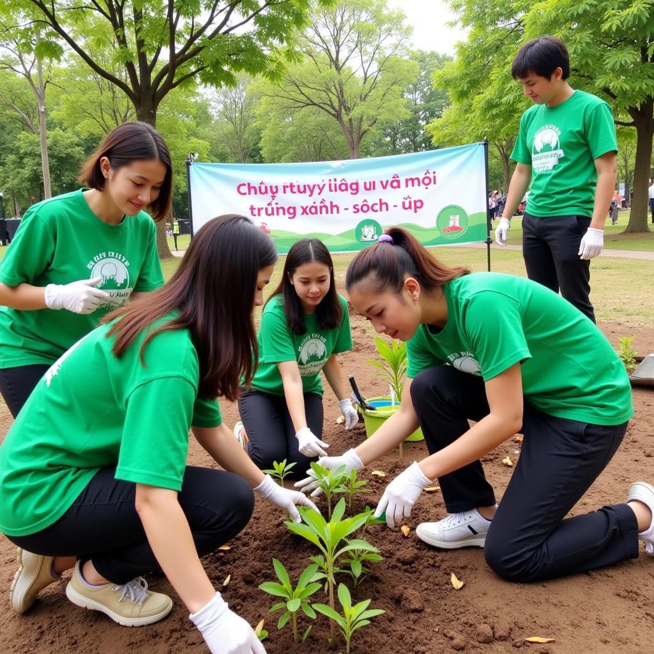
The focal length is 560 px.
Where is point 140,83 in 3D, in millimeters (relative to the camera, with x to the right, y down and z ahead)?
(-3741, -4895, 11266)

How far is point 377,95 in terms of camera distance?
96.8 ft

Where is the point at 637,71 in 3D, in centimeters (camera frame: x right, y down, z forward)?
(709, -584, 1280)

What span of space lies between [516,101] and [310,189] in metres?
10.9

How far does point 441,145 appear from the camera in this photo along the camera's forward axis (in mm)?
25672

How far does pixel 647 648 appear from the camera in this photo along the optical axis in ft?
5.21

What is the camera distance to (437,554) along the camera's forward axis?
2.13m

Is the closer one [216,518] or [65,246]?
[216,518]

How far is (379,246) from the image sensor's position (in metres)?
1.83

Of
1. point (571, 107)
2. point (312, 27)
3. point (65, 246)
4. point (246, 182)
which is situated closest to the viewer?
point (65, 246)

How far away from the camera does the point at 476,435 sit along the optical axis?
1.76 m

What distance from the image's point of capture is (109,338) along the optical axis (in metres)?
1.50

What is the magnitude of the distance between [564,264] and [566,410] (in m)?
1.70

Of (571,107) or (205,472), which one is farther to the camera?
(571,107)

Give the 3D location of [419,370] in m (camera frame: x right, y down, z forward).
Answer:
(0.39, 0.18, 2.38)

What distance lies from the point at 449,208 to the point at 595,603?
5277mm

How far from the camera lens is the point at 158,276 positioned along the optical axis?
270 cm

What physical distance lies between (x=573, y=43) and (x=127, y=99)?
15.1 m

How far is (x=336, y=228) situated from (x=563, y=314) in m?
5.03

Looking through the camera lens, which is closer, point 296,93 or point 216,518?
point 216,518

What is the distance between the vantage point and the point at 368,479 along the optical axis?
107 inches

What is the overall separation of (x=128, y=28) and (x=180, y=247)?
34.8ft

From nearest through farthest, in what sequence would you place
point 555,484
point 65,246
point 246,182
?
point 555,484, point 65,246, point 246,182
